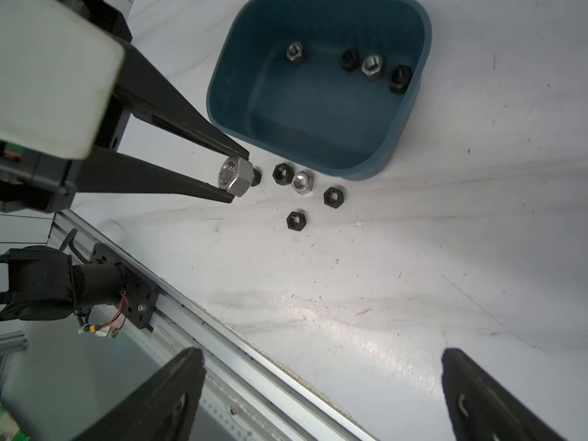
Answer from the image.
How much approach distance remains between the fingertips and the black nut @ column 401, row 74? 9.6 in.
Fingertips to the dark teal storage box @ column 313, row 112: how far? 11.2 in.
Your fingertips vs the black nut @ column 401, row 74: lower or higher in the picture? Lower.
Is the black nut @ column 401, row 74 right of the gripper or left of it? Right.
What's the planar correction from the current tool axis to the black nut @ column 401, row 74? 3.3 in to the right and 4.0 in up.
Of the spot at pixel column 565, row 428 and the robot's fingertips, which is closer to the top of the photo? The robot's fingertips.
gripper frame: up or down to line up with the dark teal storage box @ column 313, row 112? Up.
